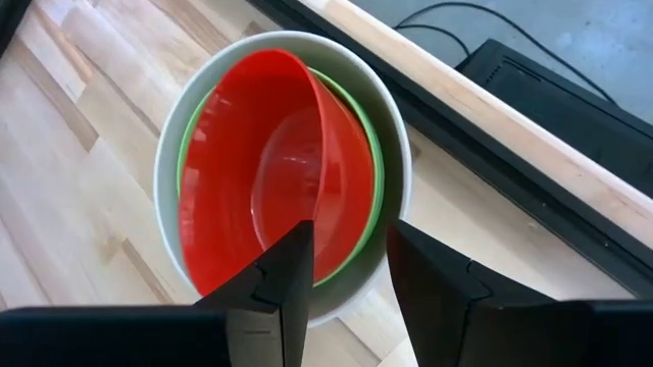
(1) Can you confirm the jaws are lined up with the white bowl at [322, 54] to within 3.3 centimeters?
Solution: No
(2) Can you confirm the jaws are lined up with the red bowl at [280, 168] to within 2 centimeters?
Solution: No
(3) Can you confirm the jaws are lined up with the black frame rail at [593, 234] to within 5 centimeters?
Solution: No
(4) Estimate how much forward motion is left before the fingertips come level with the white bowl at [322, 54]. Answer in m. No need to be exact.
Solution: Approx. 0.08 meters
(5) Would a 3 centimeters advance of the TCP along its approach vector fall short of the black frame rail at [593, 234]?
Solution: Yes
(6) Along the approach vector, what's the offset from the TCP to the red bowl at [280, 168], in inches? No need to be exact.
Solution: Approx. 3 inches
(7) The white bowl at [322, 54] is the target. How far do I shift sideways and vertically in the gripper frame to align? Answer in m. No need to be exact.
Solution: 0.01 meters left and 0.06 meters up
